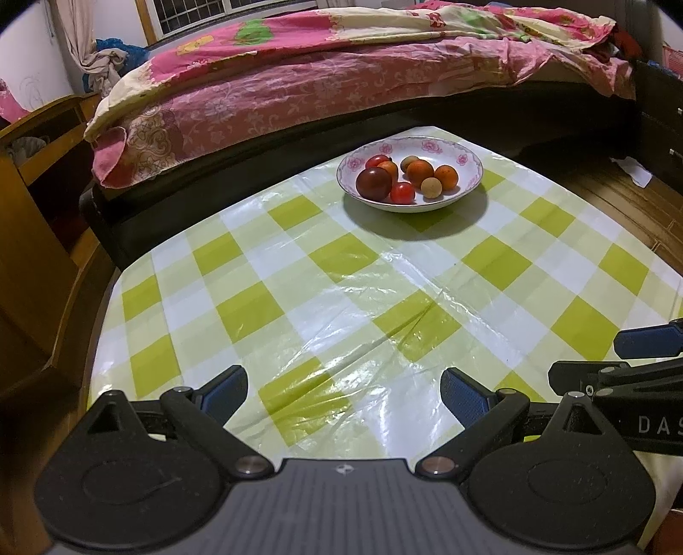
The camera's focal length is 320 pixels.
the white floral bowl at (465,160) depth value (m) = 0.370
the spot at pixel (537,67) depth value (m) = 0.463
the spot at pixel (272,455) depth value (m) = 0.200
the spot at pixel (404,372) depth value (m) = 0.231
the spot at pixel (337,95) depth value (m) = 0.420
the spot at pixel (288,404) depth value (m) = 0.227
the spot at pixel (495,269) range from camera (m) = 0.281
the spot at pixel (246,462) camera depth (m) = 0.060
